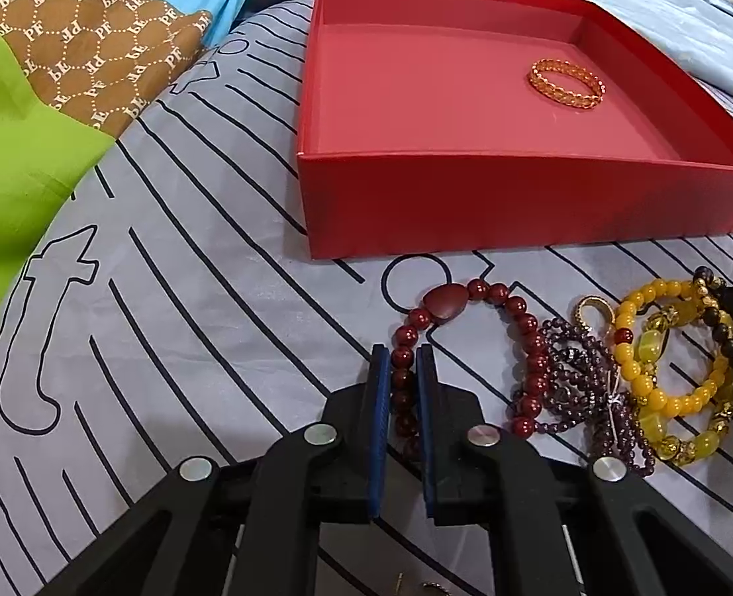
Need the farther of point 434,587 and point 243,514 from the camera.
Point 434,587
Along the viewing direction, how far away is point 96,258? No need to be exact.
146mm
Give the depth of point 359,551 relative to the camera. No need to be exact.
100mm
Tell me the distance from the camera to point 721,446. No need to be exact.
108mm
